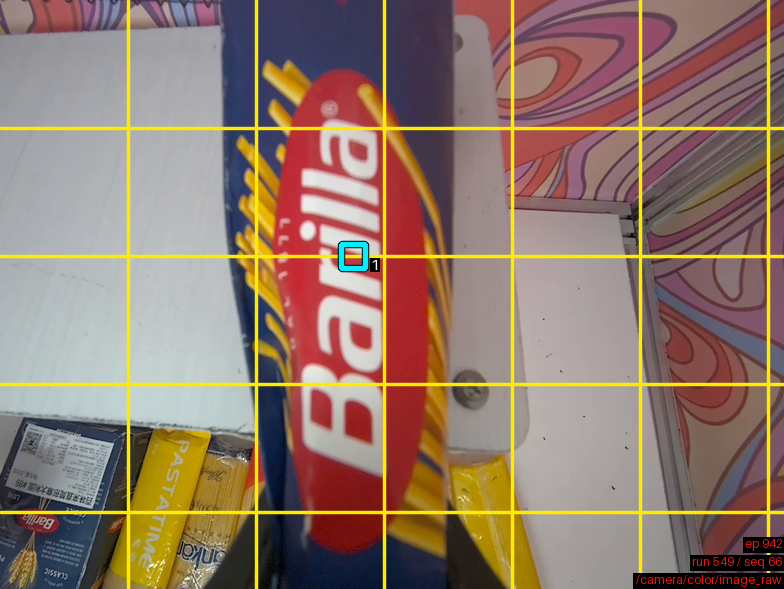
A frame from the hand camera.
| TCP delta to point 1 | 0.0 cm to the right / 6.5 cm up / 0.2 cm back. |
